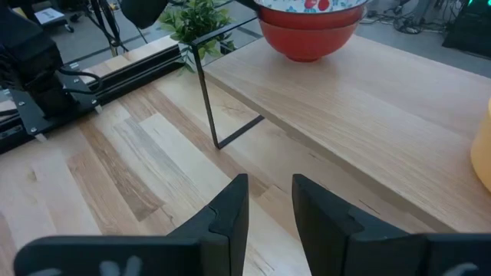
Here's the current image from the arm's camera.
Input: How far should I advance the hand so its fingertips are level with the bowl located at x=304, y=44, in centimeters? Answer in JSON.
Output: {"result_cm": 17.7}
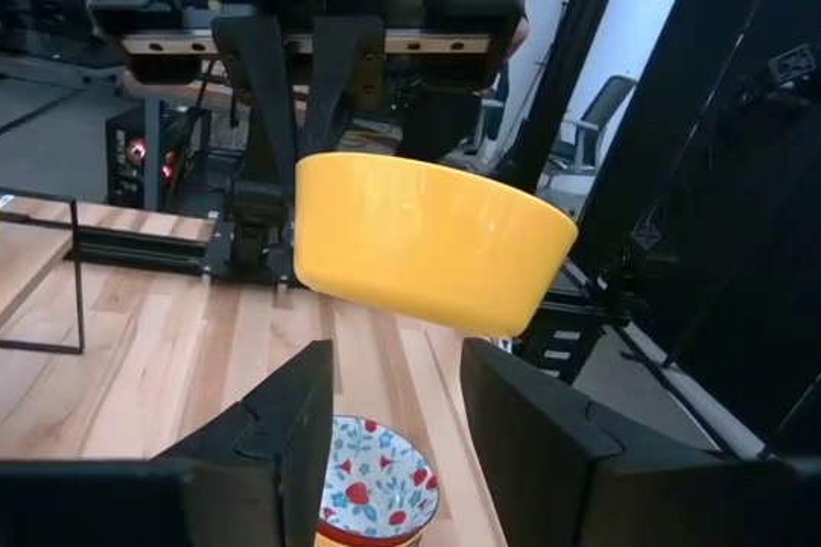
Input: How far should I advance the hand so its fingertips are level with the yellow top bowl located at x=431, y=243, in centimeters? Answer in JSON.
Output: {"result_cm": 3.9}
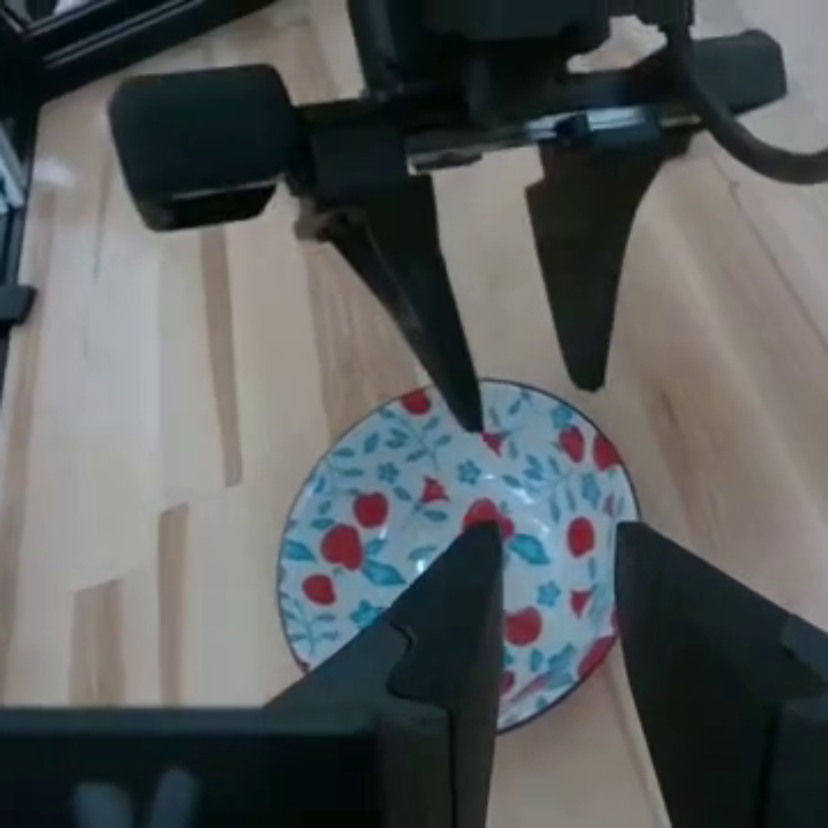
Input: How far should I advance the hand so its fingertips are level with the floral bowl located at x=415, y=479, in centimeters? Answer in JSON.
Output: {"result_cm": 16.4}
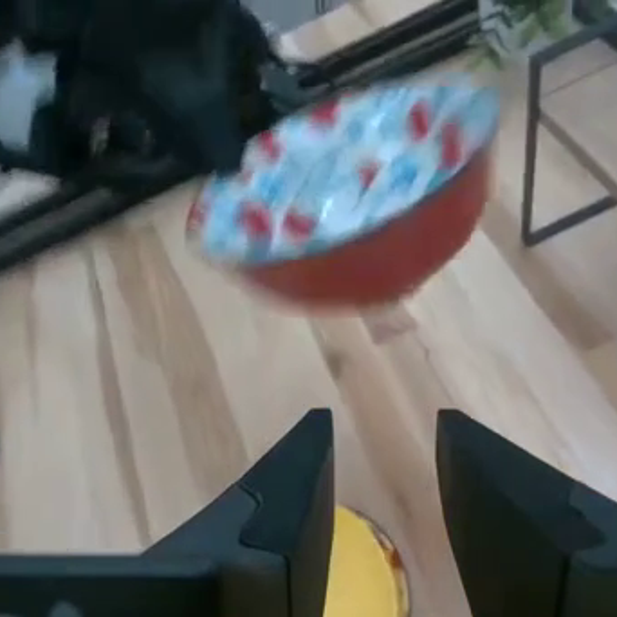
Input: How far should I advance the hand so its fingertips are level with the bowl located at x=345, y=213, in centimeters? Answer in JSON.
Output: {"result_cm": 13.7}
